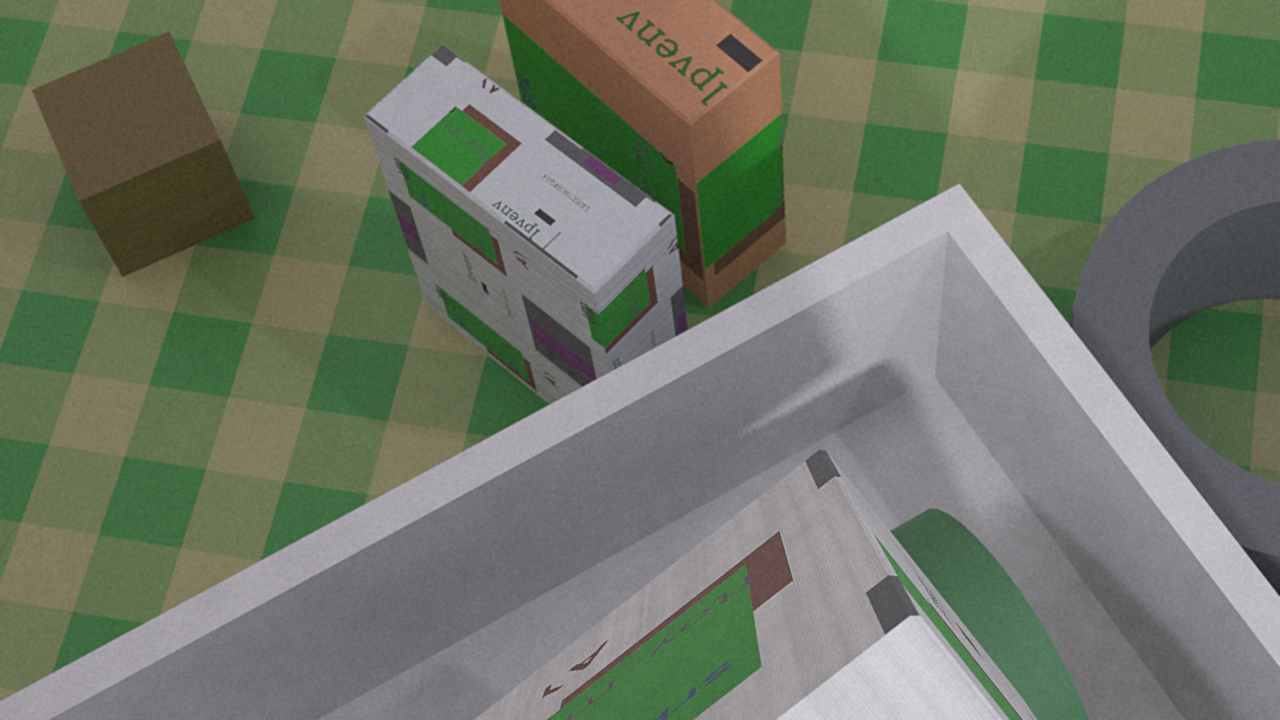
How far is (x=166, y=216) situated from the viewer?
0.586m

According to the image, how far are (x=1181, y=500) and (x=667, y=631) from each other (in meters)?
0.160

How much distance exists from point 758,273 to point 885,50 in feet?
0.260

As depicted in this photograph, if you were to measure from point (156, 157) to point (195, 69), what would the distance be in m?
0.068

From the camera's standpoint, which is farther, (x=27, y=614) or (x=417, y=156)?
(x=27, y=614)

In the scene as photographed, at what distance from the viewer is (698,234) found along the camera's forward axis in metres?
0.548

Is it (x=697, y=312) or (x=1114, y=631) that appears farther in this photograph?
(x=697, y=312)

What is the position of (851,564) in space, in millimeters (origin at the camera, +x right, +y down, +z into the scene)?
(28, 27, 291)

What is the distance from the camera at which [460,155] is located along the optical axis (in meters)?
0.499

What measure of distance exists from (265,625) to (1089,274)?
0.680 ft

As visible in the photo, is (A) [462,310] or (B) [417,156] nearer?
(B) [417,156]

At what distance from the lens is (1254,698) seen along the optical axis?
0.468 meters

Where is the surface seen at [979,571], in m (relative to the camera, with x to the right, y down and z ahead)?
(0.071, 0.044, 0.463)

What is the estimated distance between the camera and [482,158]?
0.498 metres

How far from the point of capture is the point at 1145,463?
0.469 meters

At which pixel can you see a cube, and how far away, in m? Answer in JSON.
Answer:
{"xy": [143, 154], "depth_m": 0.569}

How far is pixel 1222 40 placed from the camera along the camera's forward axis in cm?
60.7

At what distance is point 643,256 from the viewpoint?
489mm
